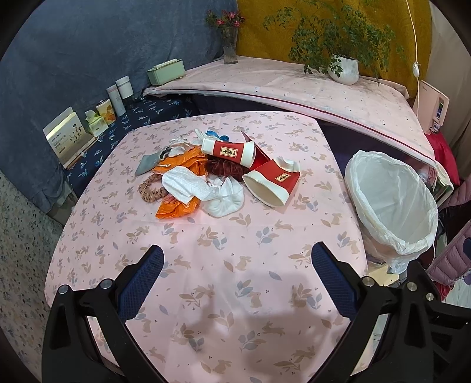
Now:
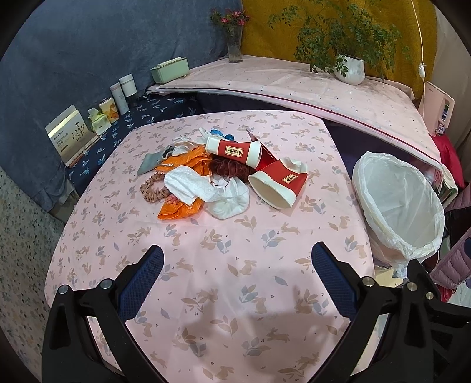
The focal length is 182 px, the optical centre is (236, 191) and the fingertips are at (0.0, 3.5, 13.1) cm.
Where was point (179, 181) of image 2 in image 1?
[176, 181]
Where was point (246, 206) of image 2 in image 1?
[241, 204]
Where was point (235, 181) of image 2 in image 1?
[230, 180]
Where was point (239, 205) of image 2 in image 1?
[234, 203]
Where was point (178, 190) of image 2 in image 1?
[175, 189]
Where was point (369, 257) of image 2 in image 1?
[361, 252]
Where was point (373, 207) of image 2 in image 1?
[365, 204]
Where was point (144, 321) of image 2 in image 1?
[143, 317]
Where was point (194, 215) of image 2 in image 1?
[191, 214]
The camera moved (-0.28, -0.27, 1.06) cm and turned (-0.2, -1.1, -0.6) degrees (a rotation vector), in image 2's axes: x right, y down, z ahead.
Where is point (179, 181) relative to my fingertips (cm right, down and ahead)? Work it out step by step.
In image 1: (176, 181)
Lens distortion: small
Without the rotation = (176, 181) rotated by (0.2, 1.1, 0.6) degrees = (180, 180)
Parallax in x = 180 − 179 = 1 px, too small to triangulate
Depth ≈ 27.5 cm
Right of the camera ≈ -8.9 cm
Down from the camera ≈ -1.5 cm
From the fingertips = (right, down, depth) − fingertips = (-8.9, -1.5, 27.5) − (0.0, 3.5, 13.1) = (-8.9, -5.0, 14.4) cm
Would closing now pinch that exact spot? no
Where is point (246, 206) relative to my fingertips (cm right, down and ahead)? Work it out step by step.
In image 1: (241, 204)
Lens distortion: small
Without the rotation = (241, 204) rotated by (0.2, 1.1, 0.6) degrees = (244, 203)
Parallax in y = 203 − 206 = -3 px, too small to triangulate
Depth ≈ 28.6 cm
Right of the camera = (x − centre x) × depth ÷ focal length = (246 − 236) × 28.6 ÷ 182 = 1.6 cm
Down from the camera = (y − centre y) × depth ÷ focal length = (206 − 191) × 28.6 ÷ 182 = 2.4 cm
From the fingertips = (right, down, depth) − fingertips = (1.6, 2.4, 28.6) − (0.0, 3.5, 13.1) = (1.6, -1.1, 15.5) cm
Would closing now pinch that exact spot? no
